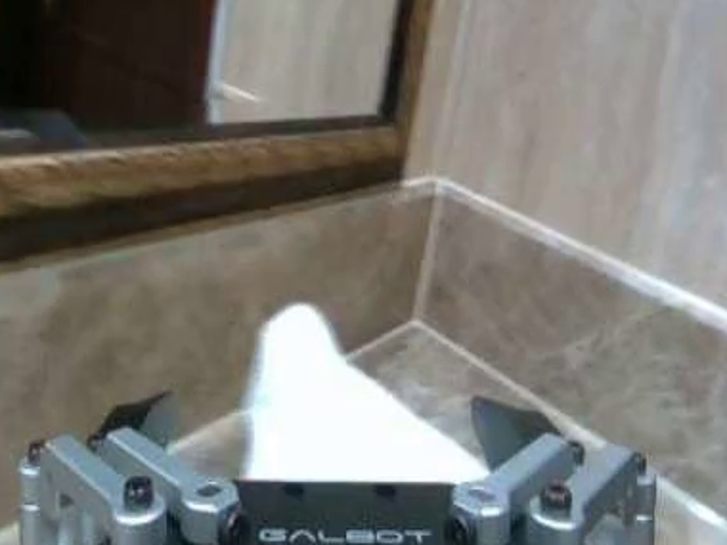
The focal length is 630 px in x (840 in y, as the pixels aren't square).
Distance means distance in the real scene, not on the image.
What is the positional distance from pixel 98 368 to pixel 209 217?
0.092 m

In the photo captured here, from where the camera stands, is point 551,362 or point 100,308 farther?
point 551,362

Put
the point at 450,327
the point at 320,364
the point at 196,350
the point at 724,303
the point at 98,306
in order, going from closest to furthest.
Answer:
the point at 320,364, the point at 98,306, the point at 196,350, the point at 724,303, the point at 450,327

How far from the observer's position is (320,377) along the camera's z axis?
263 mm

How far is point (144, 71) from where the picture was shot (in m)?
1.007

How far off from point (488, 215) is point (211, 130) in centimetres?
30.8

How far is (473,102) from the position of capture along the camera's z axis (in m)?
0.595

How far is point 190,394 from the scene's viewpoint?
398 millimetres

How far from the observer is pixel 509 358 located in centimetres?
59.0

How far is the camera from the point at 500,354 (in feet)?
1.948

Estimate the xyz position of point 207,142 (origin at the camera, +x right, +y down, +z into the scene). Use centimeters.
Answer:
(-8.9, -5.6, 34.7)

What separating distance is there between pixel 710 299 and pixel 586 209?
0.337ft

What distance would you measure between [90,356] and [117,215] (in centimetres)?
6.1

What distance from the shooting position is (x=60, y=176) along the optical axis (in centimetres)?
27.5

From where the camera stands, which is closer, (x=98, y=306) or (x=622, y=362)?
(x=98, y=306)

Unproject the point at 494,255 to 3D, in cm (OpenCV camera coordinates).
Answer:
(11.8, -1.3, 58.8)

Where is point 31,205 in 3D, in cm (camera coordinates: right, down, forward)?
(-15.0, -2.2, 26.7)

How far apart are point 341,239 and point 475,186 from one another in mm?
171

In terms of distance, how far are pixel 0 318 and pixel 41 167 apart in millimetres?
58

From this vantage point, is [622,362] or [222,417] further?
[622,362]

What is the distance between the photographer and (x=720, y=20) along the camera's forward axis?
0.484m

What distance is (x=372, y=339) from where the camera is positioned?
0.576 metres

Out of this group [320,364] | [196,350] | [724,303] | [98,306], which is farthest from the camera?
[724,303]
